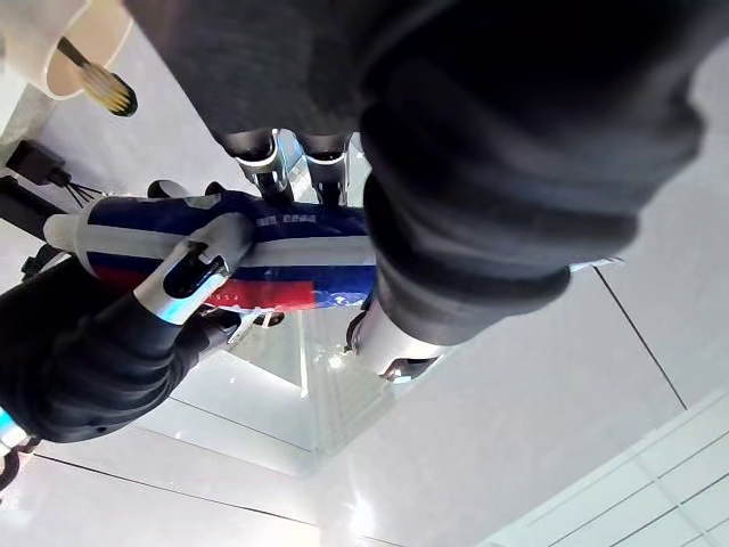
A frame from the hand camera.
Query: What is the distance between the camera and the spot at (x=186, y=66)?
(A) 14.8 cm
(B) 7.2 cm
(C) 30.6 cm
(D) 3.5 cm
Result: (B) 7.2 cm
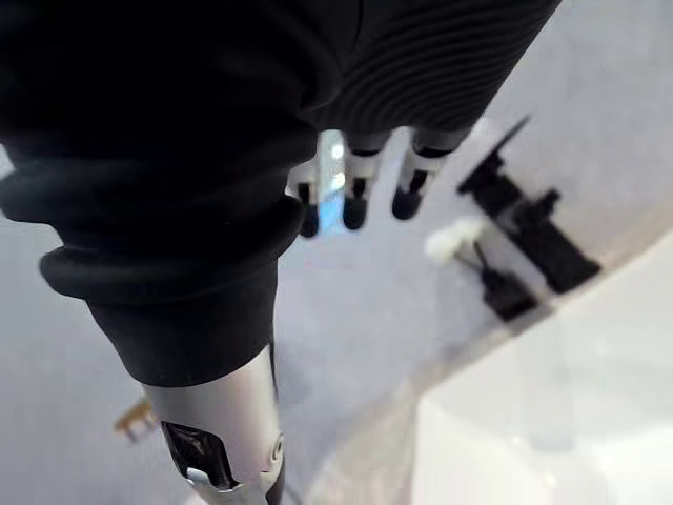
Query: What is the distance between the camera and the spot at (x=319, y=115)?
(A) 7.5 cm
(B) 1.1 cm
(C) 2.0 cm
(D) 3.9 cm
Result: (A) 7.5 cm
